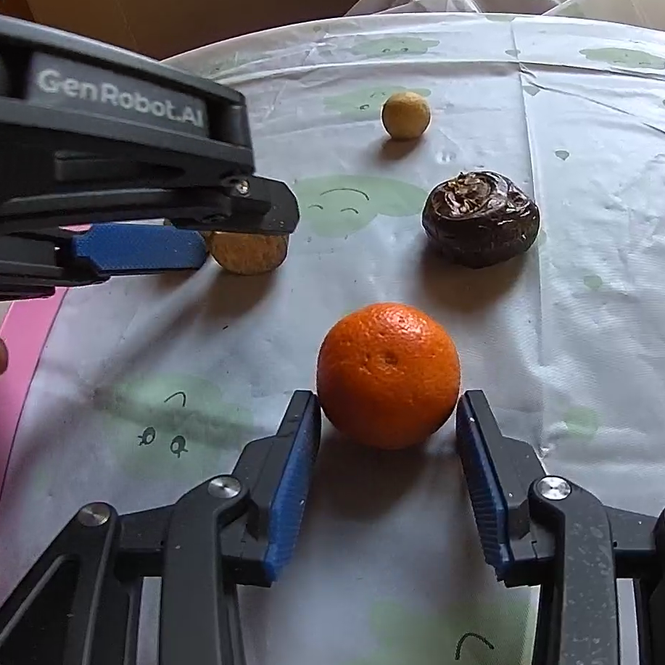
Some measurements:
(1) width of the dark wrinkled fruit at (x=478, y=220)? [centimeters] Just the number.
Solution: 4
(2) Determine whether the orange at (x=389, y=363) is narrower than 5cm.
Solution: yep
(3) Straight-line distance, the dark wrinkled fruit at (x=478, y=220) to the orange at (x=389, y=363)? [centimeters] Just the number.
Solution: 7
